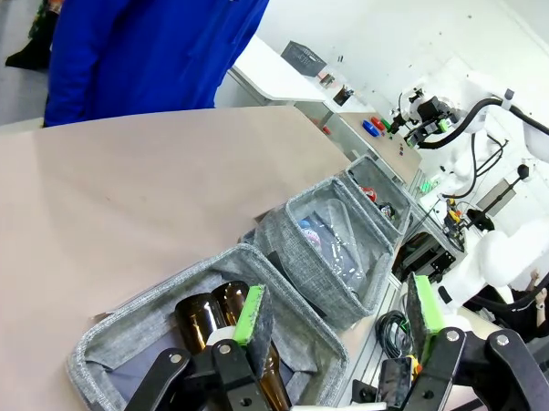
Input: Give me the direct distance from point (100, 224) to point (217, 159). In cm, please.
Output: approx. 34.9 centimetres
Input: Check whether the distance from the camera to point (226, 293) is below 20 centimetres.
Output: no
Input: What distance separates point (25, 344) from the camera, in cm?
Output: approx. 24.3 centimetres
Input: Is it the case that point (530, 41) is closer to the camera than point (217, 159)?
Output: no
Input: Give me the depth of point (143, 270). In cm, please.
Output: approx. 40.9 centimetres
